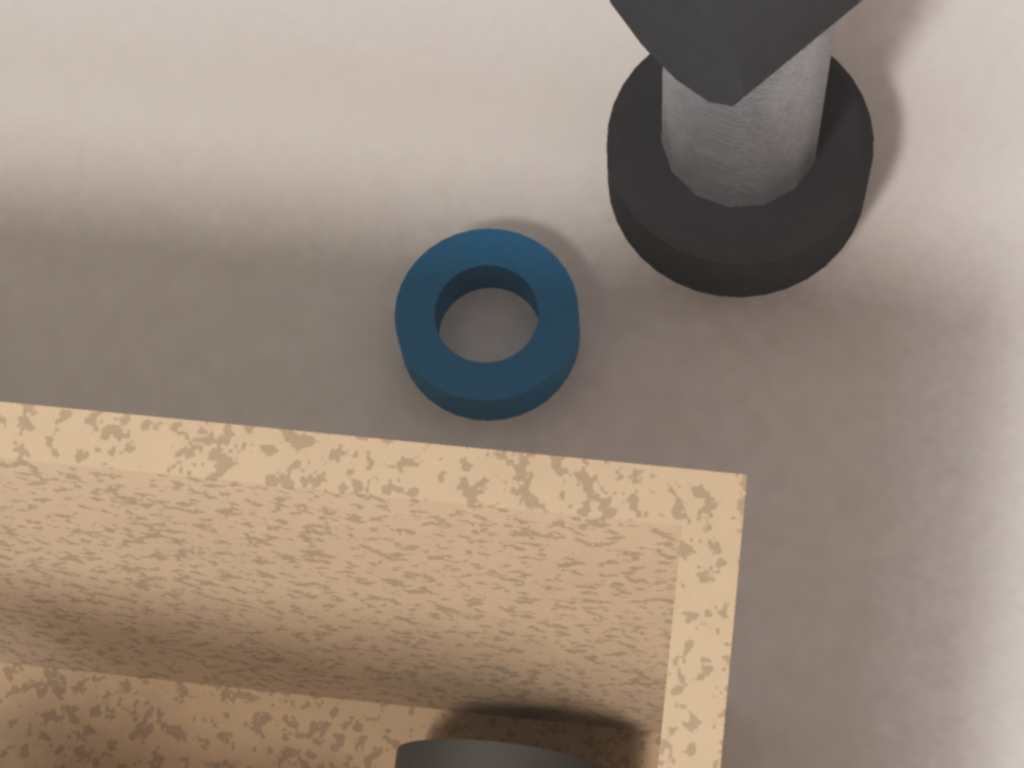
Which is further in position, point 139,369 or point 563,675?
point 139,369

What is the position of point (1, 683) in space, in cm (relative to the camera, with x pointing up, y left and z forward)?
(-9.0, 15.3, 75.9)

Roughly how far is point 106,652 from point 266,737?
0.06 metres

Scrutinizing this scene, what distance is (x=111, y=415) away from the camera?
0.56 m

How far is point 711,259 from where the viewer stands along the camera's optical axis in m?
0.76

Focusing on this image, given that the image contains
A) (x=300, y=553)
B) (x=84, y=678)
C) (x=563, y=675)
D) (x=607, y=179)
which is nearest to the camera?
(x=300, y=553)

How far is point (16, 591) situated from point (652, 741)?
7.64 inches

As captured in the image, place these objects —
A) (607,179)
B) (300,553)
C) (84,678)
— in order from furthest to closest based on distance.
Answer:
1. (607,179)
2. (84,678)
3. (300,553)

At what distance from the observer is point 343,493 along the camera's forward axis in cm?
54.7

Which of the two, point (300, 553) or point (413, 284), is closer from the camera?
point (300, 553)

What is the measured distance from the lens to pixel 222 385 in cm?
79.1

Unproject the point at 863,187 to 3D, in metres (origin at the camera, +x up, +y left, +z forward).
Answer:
(0.060, -0.107, 0.769)

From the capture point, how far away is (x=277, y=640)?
2.261 ft

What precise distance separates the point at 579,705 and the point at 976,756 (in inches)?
4.71

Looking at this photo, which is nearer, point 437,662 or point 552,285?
point 437,662

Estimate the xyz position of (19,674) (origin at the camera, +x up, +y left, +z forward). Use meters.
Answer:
(-0.087, 0.148, 0.760)

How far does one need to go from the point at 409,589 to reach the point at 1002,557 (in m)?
0.22

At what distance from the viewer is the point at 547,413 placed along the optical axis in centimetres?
78.3

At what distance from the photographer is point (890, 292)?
79.1 centimetres

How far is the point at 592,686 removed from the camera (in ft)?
2.29

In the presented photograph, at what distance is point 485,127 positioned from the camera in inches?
32.15

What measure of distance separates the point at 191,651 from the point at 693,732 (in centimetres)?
22.9

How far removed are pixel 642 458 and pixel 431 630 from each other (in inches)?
5.52
